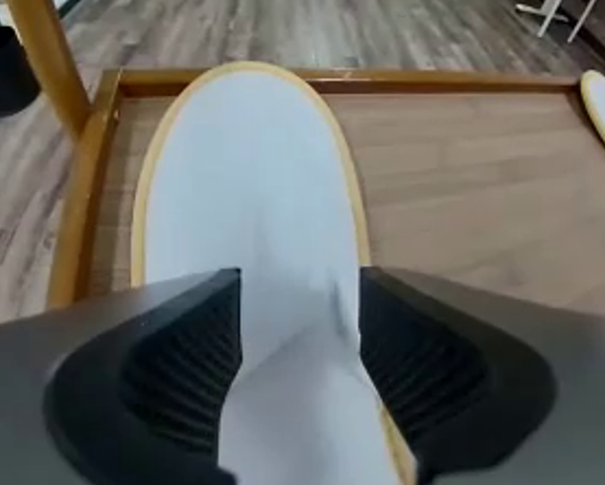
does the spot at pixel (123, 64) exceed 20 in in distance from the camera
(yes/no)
yes
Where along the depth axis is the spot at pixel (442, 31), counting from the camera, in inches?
About 60.0 in.
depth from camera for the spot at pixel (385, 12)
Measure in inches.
Close to 60.5 in.
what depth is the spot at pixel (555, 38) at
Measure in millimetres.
I'd say 1787 mm.
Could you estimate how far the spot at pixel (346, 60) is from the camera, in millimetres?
The spot at pixel (346, 60) sits about 1267 mm away.
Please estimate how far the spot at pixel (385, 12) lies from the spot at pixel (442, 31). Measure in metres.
Looks like 0.360 m.
